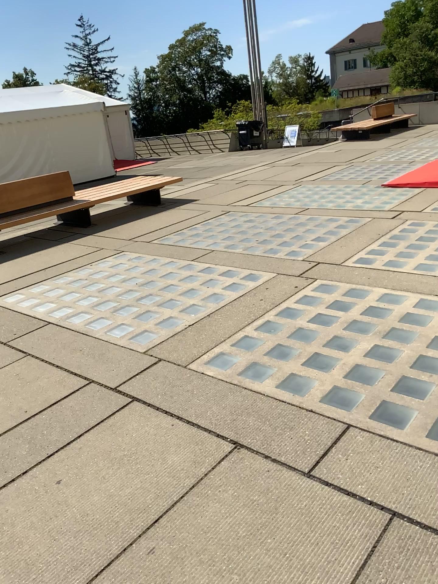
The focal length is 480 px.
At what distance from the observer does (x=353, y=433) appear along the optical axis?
7.33 ft

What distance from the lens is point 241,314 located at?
3.74 metres

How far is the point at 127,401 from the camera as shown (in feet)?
9.02

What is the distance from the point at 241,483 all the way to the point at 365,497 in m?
0.50

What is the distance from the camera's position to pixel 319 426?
2.32 metres

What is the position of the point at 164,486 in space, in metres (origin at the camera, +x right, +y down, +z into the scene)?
(-0.23, 0.86, 2.08)

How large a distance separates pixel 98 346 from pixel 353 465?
201cm

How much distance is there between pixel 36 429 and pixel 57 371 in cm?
62

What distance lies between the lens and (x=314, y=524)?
70.9 inches

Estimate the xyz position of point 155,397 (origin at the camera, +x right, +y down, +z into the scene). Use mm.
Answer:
(-357, 633, 2756)

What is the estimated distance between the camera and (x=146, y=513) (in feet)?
6.40

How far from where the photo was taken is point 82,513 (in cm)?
199

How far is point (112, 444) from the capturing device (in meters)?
2.39

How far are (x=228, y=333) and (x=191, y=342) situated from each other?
274mm

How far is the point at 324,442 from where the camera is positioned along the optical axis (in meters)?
2.21

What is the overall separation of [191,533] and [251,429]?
646 mm

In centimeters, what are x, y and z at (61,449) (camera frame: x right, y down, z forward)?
(-77, 81, 240)
